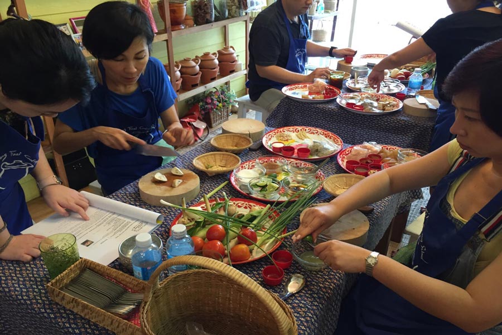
Query: How long would a straight line from the round wooden chopping block at <348, 228> to the red-rimmed plate at <244, 209> be?
A. 1.2 feet
B. 2.3 feet
Result: A
Query: How far away does the woven bamboo basket at <216, 162> sit from the point where this was shot?
A. 2.4 feet
B. 7.0 feet
C. 4.1 feet
Result: B
Query: What's the spatial distance between the plastic water bottle at <178, 246> and the woven bamboo basket at <216, 162>?
A. 1.2 feet
B. 0.7 feet
C. 0.4 feet
D. 2.2 feet
Result: D
Query: How far off is the surface at <367, 204> from whoever took this picture?
A. 1.6 feet
B. 3.0 feet
C. 5.9 feet
Result: C
Query: Depth estimate for the round wooden chopping block at <348, 228>, please.
A. 5.5 feet
B. 3.8 feet
Result: A
Query: Of the two, the kitchen knife at <154, 151> and the plastic water bottle at <178, 246>, which one is farther back?
A. the kitchen knife
B. the plastic water bottle
Result: A
